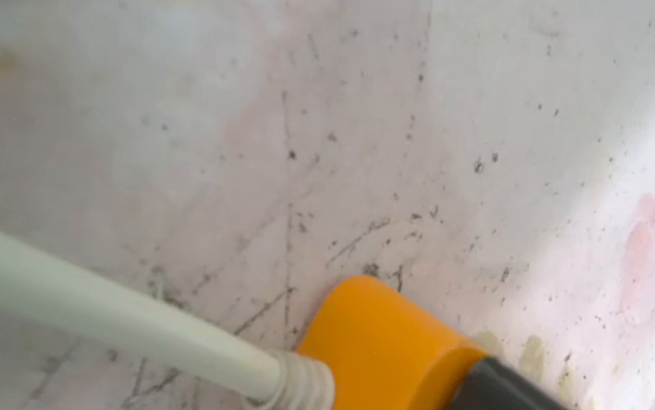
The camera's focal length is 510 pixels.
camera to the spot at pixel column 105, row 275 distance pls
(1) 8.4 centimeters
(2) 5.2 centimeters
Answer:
1
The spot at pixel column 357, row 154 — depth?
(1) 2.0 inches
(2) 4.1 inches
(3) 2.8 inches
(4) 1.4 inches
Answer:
2
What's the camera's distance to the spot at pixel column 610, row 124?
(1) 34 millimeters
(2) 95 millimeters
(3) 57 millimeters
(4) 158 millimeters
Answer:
4
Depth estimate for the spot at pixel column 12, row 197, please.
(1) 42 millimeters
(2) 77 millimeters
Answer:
2
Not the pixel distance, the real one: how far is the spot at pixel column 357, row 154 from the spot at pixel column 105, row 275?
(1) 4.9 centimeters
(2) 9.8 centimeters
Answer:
1
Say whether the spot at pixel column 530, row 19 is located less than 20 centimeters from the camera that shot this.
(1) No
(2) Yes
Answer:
2
